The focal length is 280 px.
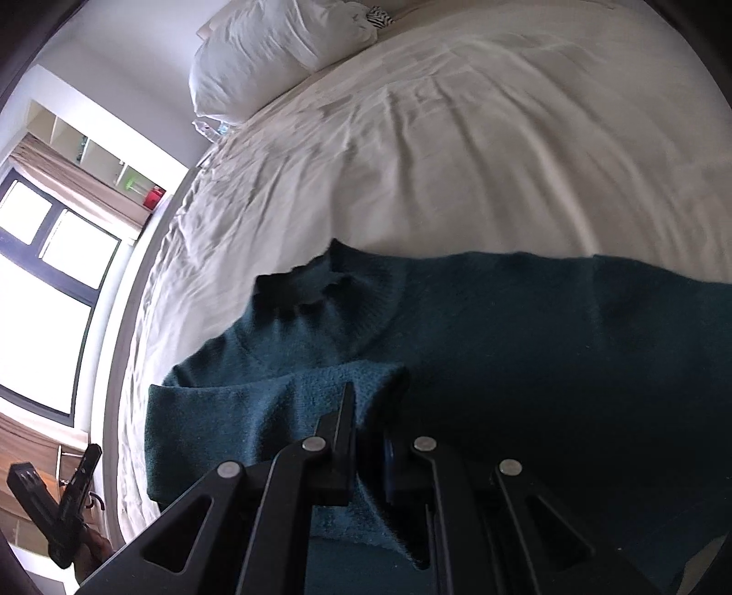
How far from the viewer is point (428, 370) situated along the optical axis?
0.469 feet

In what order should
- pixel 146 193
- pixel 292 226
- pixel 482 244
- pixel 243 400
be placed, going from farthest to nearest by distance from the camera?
1. pixel 146 193
2. pixel 292 226
3. pixel 243 400
4. pixel 482 244

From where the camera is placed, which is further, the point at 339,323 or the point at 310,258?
the point at 310,258

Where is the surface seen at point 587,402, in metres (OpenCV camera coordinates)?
(0.100, 0.039, 0.093)

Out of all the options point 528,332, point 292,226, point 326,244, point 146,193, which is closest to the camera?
point 528,332

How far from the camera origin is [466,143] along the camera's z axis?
20.0 centimetres

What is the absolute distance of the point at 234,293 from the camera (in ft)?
0.959

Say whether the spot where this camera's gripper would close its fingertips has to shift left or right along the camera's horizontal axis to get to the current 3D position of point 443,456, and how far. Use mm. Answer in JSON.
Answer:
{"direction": "right", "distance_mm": 21}

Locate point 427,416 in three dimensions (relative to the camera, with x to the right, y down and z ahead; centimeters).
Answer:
(3.1, 5.1, 13.5)

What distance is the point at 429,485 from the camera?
6.4 cm

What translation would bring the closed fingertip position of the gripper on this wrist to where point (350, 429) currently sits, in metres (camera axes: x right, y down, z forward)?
(-0.007, 0.000, -0.043)

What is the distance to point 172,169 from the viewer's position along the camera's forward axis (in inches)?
53.23

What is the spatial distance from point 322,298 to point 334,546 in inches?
6.52

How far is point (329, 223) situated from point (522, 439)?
8.88 inches

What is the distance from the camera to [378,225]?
0.212 metres

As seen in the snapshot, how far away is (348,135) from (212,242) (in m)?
0.266

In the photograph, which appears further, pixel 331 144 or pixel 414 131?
pixel 331 144

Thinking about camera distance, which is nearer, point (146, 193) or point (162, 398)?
point (162, 398)

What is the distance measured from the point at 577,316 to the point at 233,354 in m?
0.262

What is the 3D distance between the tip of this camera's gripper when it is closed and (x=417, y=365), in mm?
34

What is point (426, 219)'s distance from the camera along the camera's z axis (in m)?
0.191

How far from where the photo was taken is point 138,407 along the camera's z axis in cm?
35.7

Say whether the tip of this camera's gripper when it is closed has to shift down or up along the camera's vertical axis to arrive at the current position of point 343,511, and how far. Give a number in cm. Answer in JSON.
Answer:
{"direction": "down", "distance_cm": 6.9}

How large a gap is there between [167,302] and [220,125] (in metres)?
1.566

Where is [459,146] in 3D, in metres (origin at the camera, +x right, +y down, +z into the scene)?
(0.080, -0.148, 0.202)

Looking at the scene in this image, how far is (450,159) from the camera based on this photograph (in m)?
0.201

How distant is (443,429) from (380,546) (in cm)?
7.7
